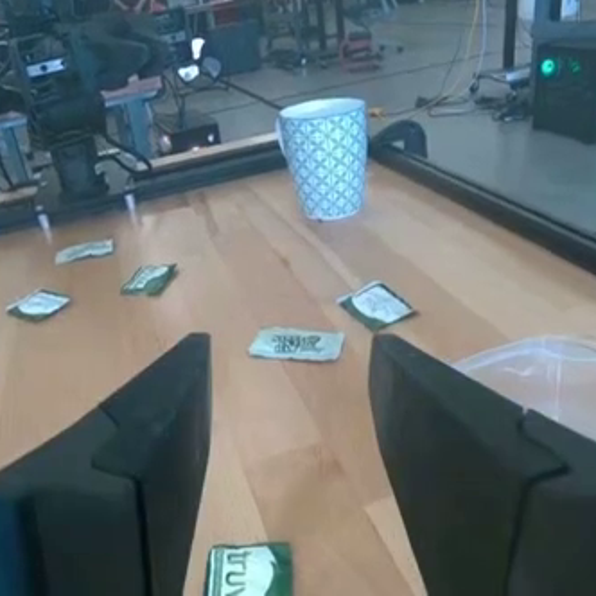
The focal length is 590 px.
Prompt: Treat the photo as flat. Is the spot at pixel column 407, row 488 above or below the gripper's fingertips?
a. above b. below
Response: b

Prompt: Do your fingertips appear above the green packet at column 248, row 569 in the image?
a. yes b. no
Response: a

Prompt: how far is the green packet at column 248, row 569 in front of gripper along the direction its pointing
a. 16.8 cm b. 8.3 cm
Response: b

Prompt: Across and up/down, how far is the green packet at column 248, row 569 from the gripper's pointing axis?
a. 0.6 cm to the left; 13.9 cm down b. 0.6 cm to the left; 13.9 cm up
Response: a

